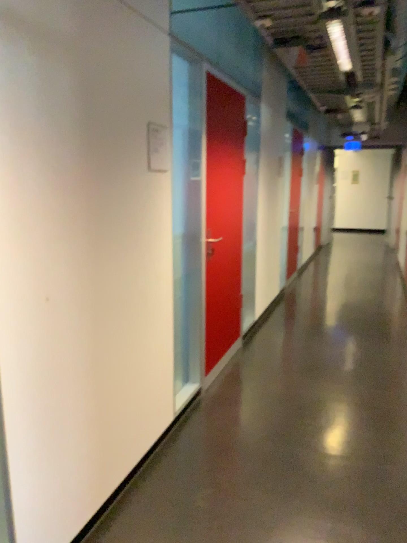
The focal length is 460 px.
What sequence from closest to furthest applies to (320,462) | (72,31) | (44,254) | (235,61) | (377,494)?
1. (44,254)
2. (72,31)
3. (377,494)
4. (320,462)
5. (235,61)

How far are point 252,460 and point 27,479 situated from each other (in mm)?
1272

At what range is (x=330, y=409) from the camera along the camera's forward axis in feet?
9.55

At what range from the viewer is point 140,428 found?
226 centimetres

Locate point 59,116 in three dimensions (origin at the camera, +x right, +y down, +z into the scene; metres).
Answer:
(-0.48, -0.50, 1.53)

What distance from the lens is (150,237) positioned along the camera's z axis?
2213 mm

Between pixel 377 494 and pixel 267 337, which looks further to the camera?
pixel 267 337

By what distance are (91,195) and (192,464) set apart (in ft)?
4.85

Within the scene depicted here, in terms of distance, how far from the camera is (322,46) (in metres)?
2.92

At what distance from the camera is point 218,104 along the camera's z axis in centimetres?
315

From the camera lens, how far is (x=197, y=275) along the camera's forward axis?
3.08m

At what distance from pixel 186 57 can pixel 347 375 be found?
2500 mm

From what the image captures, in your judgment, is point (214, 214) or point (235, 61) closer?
point (214, 214)

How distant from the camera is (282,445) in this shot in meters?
2.52

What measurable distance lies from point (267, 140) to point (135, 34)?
76.2 inches

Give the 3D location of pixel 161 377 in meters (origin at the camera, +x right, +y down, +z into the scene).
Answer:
(-0.22, 0.60, 2.44)

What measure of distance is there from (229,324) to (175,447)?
1.05 meters

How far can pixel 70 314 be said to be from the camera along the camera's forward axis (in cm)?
165

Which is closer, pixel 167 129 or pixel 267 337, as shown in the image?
pixel 167 129

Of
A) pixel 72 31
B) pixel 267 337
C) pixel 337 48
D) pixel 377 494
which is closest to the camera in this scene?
pixel 72 31

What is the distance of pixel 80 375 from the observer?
1770mm

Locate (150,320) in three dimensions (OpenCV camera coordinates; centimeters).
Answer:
(-26, 28, 230)

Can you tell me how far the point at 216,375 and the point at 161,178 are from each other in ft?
5.62
